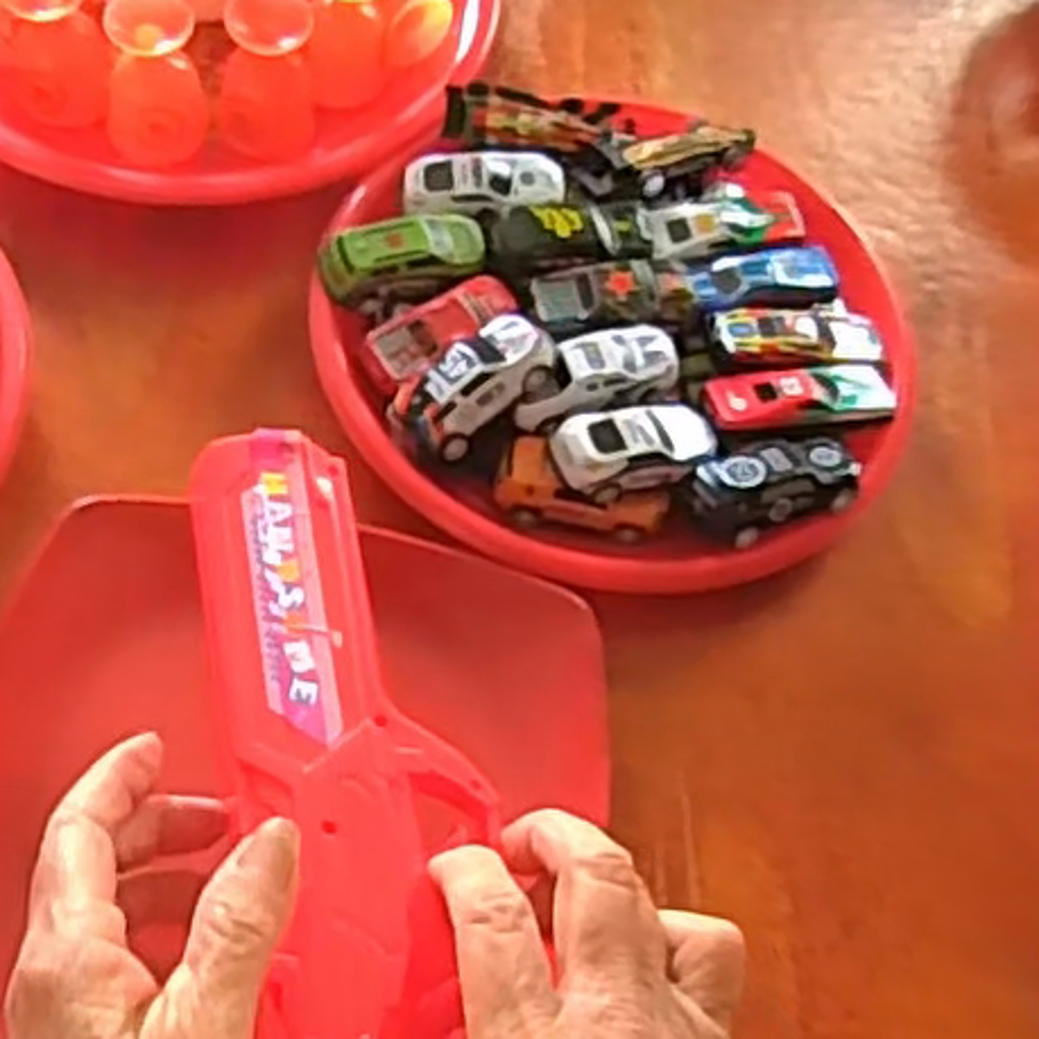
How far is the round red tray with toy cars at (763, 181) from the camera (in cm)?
53.6
